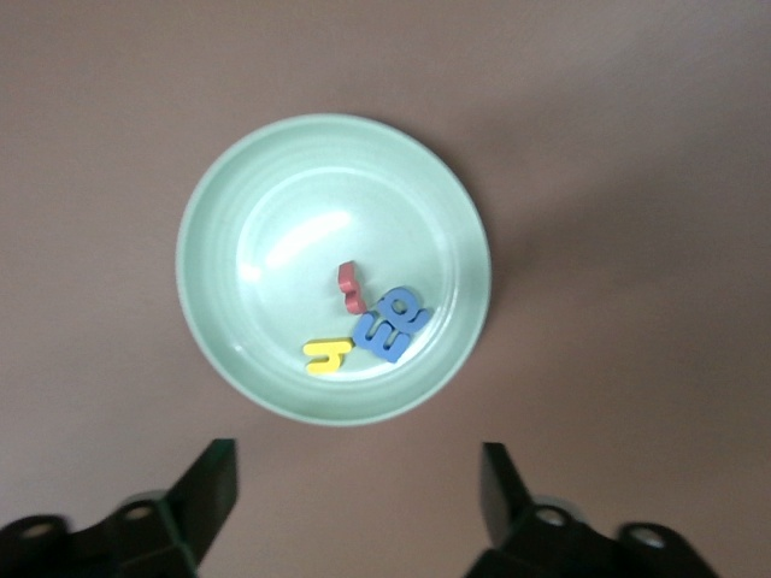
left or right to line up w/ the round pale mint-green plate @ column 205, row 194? I'd say left.
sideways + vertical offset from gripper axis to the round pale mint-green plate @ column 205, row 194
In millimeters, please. Shift 105 mm to the left and 113 mm up.
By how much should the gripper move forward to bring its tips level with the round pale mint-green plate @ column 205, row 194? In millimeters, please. 136 mm from the fingertips.
